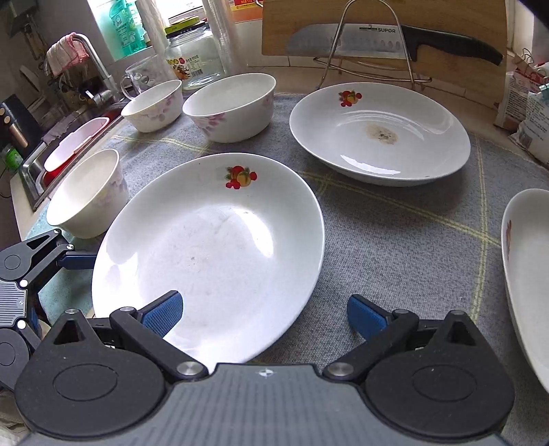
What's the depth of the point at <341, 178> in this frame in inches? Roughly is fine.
8 inches.
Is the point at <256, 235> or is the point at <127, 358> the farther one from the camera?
The point at <256, 235> sits farther back.
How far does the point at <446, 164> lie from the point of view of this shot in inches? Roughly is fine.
The camera is 7 inches from the point at <446, 164>.
